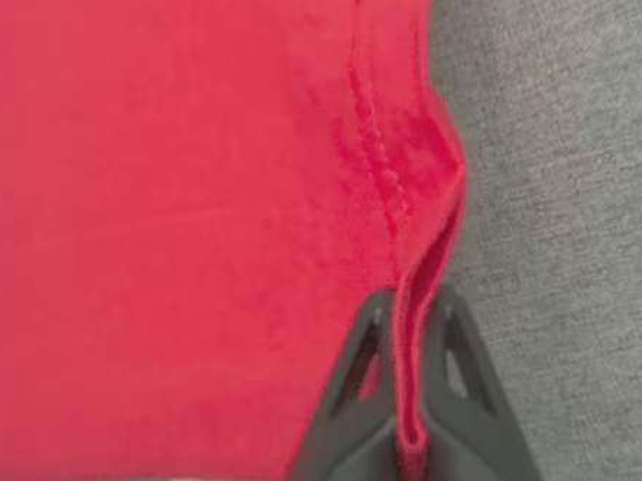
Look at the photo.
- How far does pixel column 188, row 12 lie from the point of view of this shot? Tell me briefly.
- The depth of pixel column 188, row 12 is 19.2 cm.
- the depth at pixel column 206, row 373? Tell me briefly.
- Pixel column 206, row 373 lies at roughly 16.7 cm from the camera.
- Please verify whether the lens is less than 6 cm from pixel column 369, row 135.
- no
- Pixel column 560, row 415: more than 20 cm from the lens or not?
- no
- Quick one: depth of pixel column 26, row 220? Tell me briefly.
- The estimated depth of pixel column 26, row 220 from the camera is 20.0 cm.
